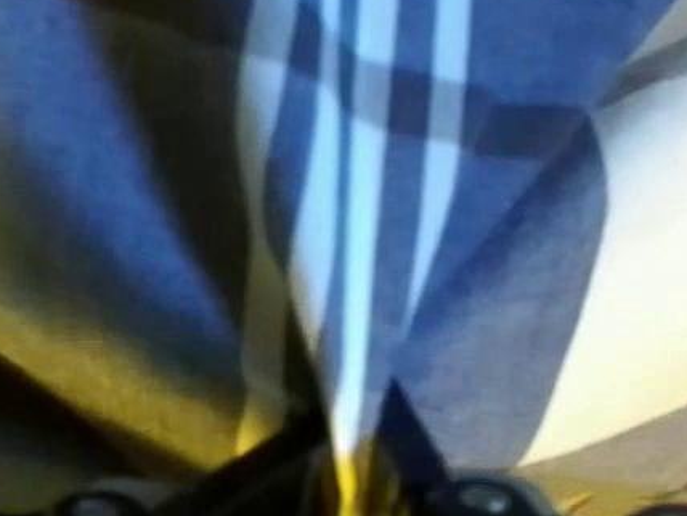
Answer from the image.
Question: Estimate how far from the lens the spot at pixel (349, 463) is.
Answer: Around 14.9 centimeters.

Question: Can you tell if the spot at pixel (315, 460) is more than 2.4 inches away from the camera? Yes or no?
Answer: Yes.

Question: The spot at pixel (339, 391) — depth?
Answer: Around 15.4 centimeters.

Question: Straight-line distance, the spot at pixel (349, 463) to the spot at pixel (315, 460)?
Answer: Around 0.6 centimeters.

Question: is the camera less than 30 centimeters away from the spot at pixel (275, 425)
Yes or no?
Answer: Yes.

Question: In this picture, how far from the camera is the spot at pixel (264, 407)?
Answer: Around 16.4 centimeters.

